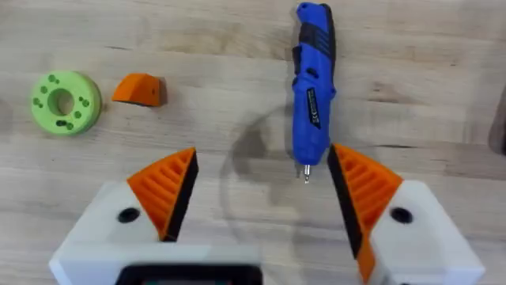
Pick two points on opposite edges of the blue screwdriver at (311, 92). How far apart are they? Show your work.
Physical size ~ 5.3 cm
Edge pixels: (293, 92), (335, 92)
Size in the image = 335 - 293 = 42 px
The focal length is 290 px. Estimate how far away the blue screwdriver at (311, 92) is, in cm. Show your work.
Depth = focal length * physical size / size in the image = 290 * 5.3 / 42 = 36.6 cm
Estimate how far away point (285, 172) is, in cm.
40.2
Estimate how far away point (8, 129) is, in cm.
41.9
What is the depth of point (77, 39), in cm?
41.0
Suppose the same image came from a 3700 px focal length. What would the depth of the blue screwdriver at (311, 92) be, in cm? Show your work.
Depth = focal length * physical size / size in the image = 3700 * 5.3 / 42 = 466.9 cm
